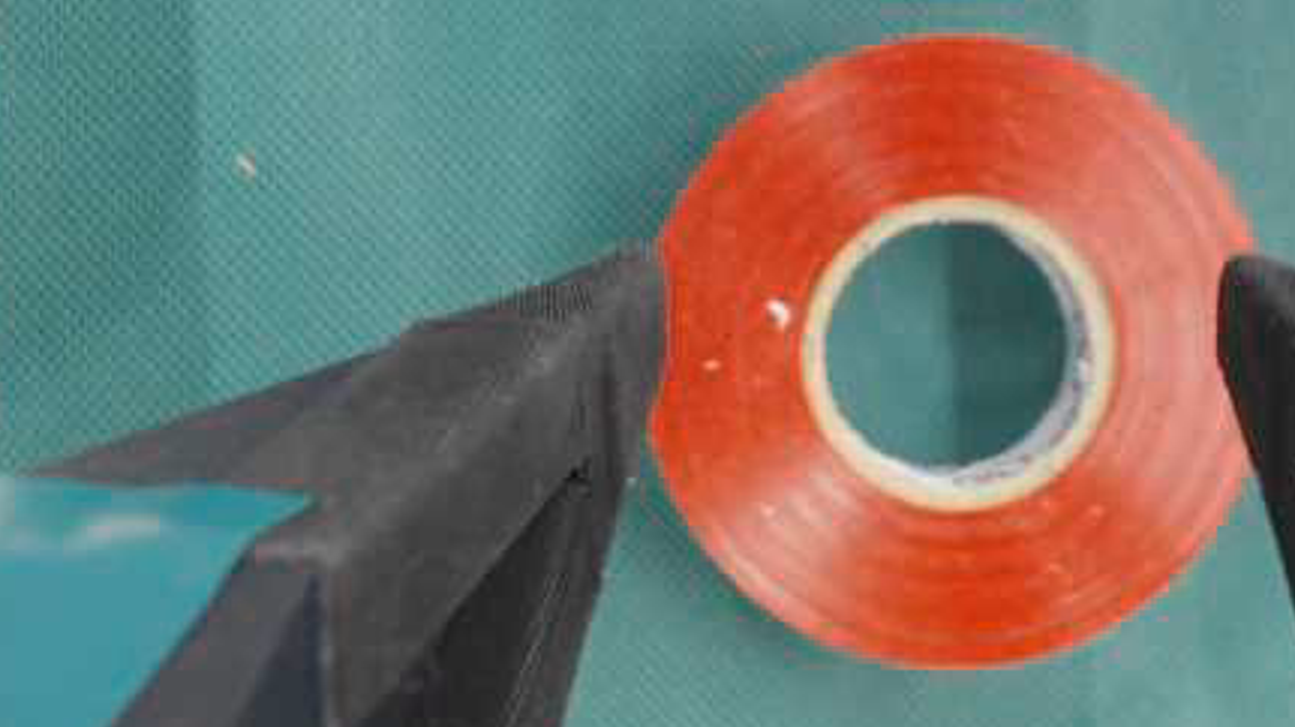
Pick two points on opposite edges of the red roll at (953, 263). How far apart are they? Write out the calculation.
Actual size: about 7.4 cm
Endpoints: (943, 668), (960, 37)
Size in pixels = sqrt((960 - 943)^2 + (668 - 37)^2) = 631 px
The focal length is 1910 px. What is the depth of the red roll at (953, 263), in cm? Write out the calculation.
Depth = focal length * actual size / size in pixels = 1910 * 7.4 / 631 = 22.4 cm
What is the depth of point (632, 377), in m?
0.155
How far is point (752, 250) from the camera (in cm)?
22.2
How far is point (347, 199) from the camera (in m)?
0.235
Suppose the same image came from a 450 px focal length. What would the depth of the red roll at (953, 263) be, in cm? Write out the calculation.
Depth = focal length * actual size / size in pixels = 450 * 7.4 / 631 = 5.3 cm
